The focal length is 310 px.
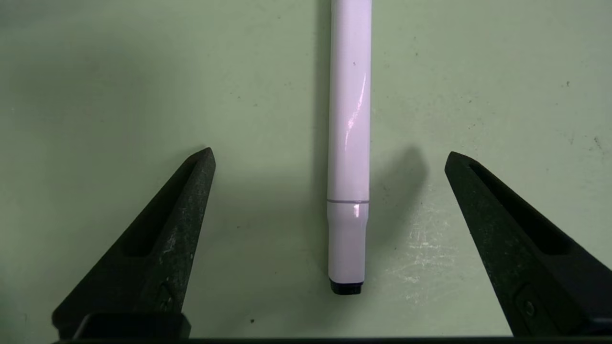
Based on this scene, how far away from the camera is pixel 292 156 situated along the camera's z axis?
5.06 inches

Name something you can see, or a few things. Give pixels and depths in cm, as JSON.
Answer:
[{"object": "green tray", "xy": [95, 72], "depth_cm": 11.8}, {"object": "slim white marker", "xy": [350, 144], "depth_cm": 12.1}]

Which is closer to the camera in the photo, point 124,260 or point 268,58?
point 124,260

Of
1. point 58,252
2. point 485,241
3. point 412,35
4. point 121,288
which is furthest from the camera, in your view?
point 412,35

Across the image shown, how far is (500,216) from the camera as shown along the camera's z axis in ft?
0.283

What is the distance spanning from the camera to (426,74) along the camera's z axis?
0.138 meters

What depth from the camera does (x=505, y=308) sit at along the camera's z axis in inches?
3.32

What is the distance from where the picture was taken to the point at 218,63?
0.125 meters

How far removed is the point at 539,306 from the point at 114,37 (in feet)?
0.527

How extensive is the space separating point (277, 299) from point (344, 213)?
0.046m

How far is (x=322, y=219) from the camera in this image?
0.130 m

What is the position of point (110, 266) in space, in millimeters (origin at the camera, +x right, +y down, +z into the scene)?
(-43, 22, 68)

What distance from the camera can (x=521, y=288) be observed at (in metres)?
0.078

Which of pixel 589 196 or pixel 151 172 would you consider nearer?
pixel 151 172

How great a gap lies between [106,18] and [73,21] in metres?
0.012

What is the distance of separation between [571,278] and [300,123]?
97 mm

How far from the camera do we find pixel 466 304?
0.455 ft

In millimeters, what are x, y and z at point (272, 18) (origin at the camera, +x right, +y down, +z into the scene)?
(-13, -63, 128)
